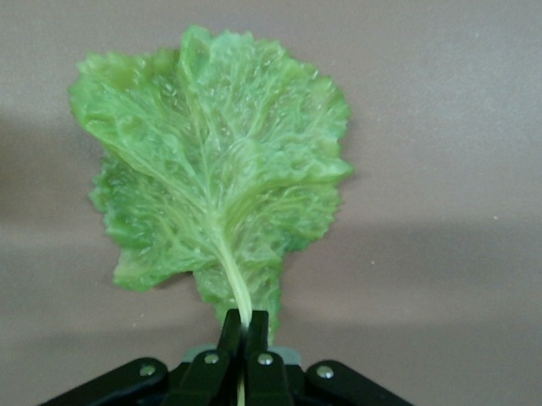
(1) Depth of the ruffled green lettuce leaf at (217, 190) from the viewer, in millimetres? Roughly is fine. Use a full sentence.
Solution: The scene depth at the ruffled green lettuce leaf at (217, 190) is 150 millimeters.
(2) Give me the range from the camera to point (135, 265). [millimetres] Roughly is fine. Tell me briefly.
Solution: Point (135, 265) has a depth from the camera of 157 millimeters.
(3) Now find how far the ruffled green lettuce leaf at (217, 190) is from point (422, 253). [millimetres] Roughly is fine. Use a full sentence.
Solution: Measured in 3D, the distance from point (422, 253) to the ruffled green lettuce leaf at (217, 190) is 101 millimeters.
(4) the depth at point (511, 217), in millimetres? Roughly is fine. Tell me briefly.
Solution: Point (511, 217) lies at roughly 171 millimeters from the camera.
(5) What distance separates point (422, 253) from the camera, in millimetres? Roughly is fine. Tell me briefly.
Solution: Point (422, 253) appears at a camera distance of 172 millimeters.
